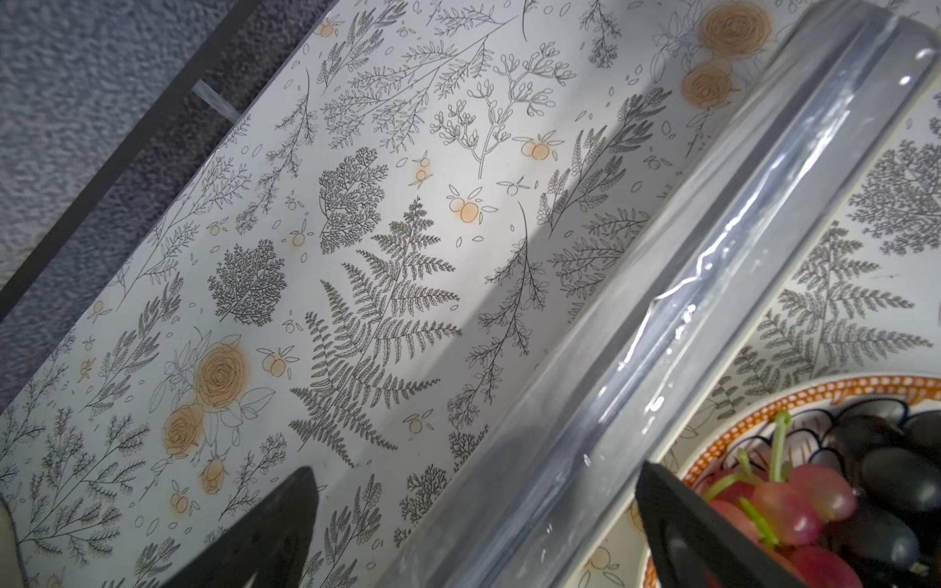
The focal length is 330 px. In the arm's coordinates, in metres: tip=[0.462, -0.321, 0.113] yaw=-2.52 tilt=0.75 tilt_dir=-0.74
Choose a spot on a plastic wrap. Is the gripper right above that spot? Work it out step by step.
Plastic wrap: pixel (573, 423)
Going straight down, the gripper lands at: (507, 435)
Error right in the picture ≈ 0.030 m
Error up in the picture ≈ 0.013 m
Picture right, in the arm's axes = (cos(yaw), sin(yaw)) = (cos(-2.52), sin(-2.52)) = (-0.813, -0.582)
Picture up, in the arm's axes = (-sin(yaw), cos(yaw)) = (0.582, -0.813)
Move = error right * picture right + error up * picture up = 0.030 * (-0.813, -0.582) + 0.013 * (0.582, -0.813) = (-0.017, -0.028) m
New position = tip + move = (0.462, -0.321) + (-0.017, -0.028) = (0.445, -0.349) m
Distance to move = sqrt((-0.017)^2 + (-0.028)^2) = 0.033 m
Lined up (within 0.02 m)? 0.033 >= 0.02, so no
